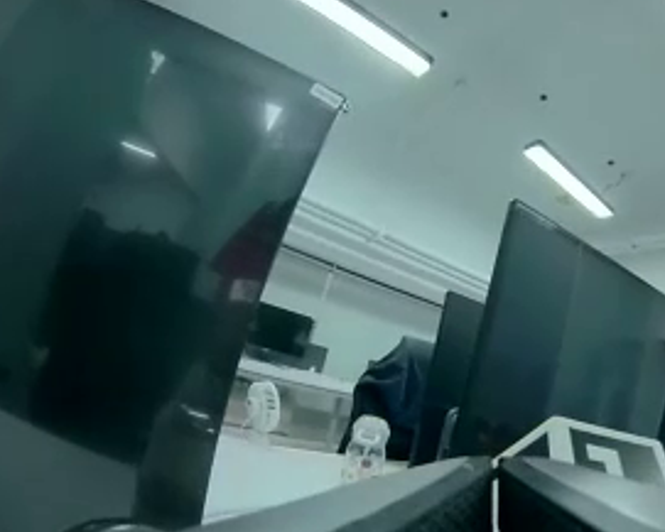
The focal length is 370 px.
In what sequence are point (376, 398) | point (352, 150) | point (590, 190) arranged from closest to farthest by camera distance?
point (376, 398), point (590, 190), point (352, 150)

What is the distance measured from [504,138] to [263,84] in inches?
140.77

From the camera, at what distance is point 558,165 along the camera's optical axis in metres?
2.472

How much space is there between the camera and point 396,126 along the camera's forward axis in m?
3.647

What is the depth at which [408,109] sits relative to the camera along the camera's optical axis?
336.9cm

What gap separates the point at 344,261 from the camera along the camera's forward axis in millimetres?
3777

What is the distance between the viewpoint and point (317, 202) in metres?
3.304

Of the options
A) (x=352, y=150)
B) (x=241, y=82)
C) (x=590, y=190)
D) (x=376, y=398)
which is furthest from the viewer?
(x=352, y=150)

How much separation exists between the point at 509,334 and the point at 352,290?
11.867ft

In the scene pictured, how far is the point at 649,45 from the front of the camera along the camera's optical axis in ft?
5.504

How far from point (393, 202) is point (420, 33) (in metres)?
1.652

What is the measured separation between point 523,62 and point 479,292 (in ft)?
7.720

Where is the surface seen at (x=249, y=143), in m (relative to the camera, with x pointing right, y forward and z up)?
(-0.059, 0.261, 0.082)

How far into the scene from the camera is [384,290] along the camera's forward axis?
3980mm

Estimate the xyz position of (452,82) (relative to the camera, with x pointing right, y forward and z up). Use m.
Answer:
(0.939, 2.918, 1.621)

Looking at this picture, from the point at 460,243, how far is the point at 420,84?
1.759m

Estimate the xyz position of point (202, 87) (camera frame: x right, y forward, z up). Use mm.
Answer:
(-95, 257, 120)

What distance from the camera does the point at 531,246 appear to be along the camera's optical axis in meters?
0.302

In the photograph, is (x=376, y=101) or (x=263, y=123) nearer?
(x=263, y=123)

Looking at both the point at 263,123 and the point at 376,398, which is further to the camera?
the point at 376,398

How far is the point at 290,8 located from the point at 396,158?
67.80 inches

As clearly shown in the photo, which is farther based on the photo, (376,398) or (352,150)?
(352,150)

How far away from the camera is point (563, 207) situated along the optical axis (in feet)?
12.156
